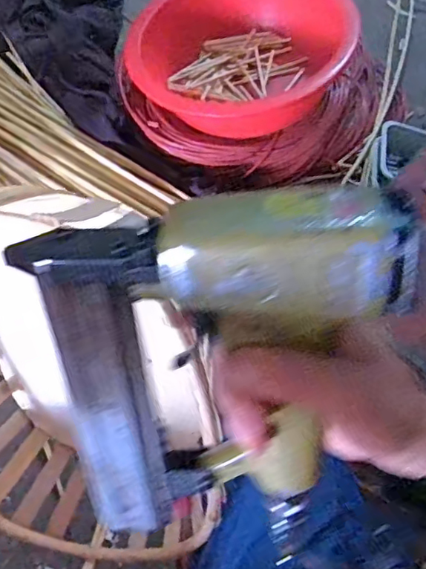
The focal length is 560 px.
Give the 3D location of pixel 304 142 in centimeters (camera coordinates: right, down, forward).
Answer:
(18.7, -29.0, 111.2)

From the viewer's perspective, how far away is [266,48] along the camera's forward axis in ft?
3.854

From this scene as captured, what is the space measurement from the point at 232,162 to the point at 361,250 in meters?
0.908

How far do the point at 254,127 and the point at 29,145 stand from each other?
44.8 centimetres

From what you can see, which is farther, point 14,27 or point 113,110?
point 14,27

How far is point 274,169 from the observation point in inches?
43.04

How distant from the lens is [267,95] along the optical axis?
43.86 inches

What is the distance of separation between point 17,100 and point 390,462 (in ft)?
3.699

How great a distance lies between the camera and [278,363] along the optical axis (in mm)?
240

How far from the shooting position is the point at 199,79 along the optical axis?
115.2cm

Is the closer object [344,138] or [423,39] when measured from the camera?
[344,138]

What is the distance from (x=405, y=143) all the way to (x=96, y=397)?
0.961 meters

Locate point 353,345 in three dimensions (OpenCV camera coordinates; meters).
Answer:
(0.062, 0.026, 0.244)

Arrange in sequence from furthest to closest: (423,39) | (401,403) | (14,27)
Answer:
(423,39) > (14,27) > (401,403)

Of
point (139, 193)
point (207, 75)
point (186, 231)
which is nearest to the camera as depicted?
point (186, 231)

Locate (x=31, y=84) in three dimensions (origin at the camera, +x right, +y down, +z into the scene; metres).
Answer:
(-0.397, -0.442, 1.238)

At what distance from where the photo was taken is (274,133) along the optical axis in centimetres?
107.1

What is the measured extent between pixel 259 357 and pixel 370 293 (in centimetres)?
5.8

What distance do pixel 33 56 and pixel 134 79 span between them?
0.309 meters

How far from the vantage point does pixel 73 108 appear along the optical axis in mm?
1191

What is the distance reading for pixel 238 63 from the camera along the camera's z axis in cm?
115.5

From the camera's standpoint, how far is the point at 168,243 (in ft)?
0.689

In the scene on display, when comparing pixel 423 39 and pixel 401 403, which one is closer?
pixel 401 403
